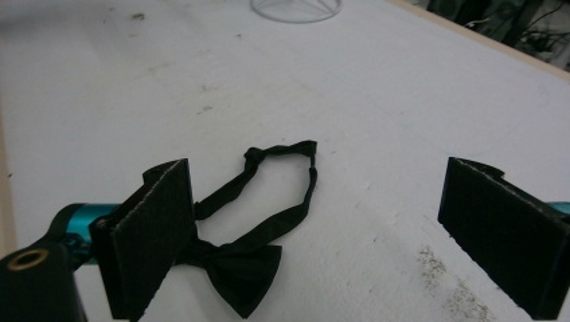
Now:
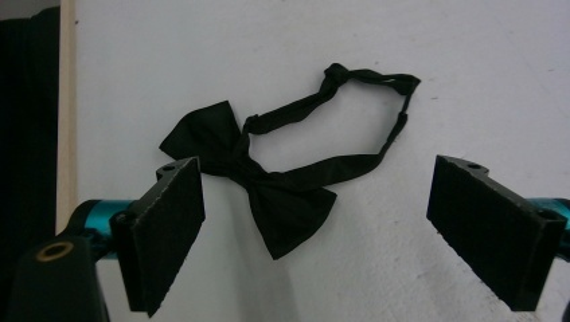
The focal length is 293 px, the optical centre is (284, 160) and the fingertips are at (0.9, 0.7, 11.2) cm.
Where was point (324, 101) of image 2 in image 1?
[250, 177]
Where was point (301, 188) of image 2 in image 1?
[251, 249]
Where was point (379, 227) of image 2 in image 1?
[325, 262]
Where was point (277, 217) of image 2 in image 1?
[236, 280]
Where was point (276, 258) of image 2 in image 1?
[245, 317]
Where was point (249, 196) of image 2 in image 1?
[207, 273]
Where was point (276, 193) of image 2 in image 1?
[230, 261]
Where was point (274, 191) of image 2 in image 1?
[228, 259]
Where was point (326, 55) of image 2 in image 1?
[242, 144]
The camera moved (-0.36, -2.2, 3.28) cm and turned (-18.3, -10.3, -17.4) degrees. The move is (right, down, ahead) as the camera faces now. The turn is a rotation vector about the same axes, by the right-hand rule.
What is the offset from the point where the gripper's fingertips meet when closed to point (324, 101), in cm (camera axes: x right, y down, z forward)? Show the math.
Match in image 1: (250, 177)
Lens distortion: small
With the camera's turn undone = (250, 177) rotated by (18.3, 10.3, 17.4) degrees = (313, 80)
Parallax in y = 80 - 101 = -21 px
Pixels from centre = 80 - 160 = -80 px
Depth = (focal length * move down - pixels from centre * move ahead) / parallax = (293 * (-2.2) - (-80) * 3.28) / (-21) = (-644.6 - (-262.4)) / (-21) = -382.2 / (-21) = 18.2 cm
Right of the camera = (x - centre x) * depth / focal length = (324 - 284) * 18.2 / 293 = 2.5 cm
Down from the camera = (y - centre y) * depth / focal length = (101 - 160) * 18.2 / 293 = -3.7 cm
Offset = (right, down, depth) - fingertips = (2.5, -3.7, 18.2) - (0.9, 0.7, 11.2) = (1.6, -4.4, 7.0) cm
Between the fingers? no
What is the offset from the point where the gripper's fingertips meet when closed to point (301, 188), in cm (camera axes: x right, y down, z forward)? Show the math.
Match in image 1: (251, 249)
Lens distortion: small
With the camera's turn undone = (251, 249) rotated by (18.3, 10.3, 17.4) degrees = (294, 148)
Parallax in y = 148 - 188 = -40 px
Pixels from centre = 148 - 160 = -12 px
Depth = (focal length * move down - pixels from centre * move ahead) / parallax = (293 * (-2.2) - (-12) * 3.28) / (-40) = (-644.6 - (-39.36)) / (-40) = -605.24 / (-40) = 15.1 cm
Right of the camera = (x - centre x) * depth / focal length = (301 - 284) * 15.1 / 293 = 0.9 cm
Down from the camera = (y - centre y) * depth / focal length = (188 - 160) * 15.1 / 293 = 1.4 cm
Offset = (right, down, depth) - fingertips = (0.9, 1.4, 15.1) - (0.9, 0.7, 11.2) = (0.0, 0.7, 3.9) cm
Between the fingers? no
